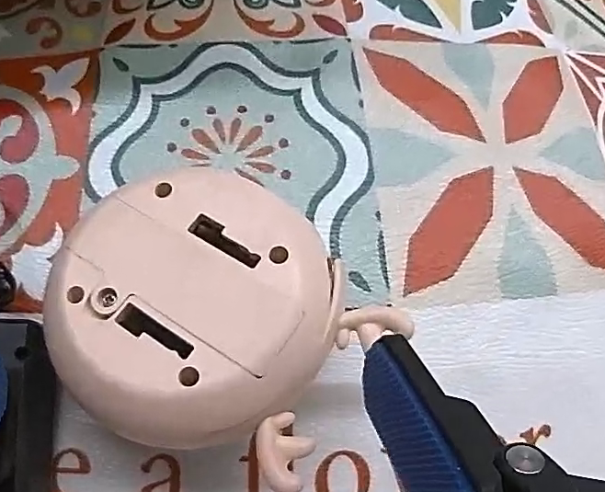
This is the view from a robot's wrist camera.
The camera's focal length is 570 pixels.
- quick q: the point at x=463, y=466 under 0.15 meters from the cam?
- Yes
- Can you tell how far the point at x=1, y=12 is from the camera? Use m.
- Approximately 0.193 meters
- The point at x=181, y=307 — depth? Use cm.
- Approximately 11.8 centimeters
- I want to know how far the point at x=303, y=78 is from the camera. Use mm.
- Approximately 188 millimeters
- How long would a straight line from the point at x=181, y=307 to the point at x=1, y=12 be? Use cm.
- Approximately 16.2 centimeters
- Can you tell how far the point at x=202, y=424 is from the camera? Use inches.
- Approximately 4.5 inches
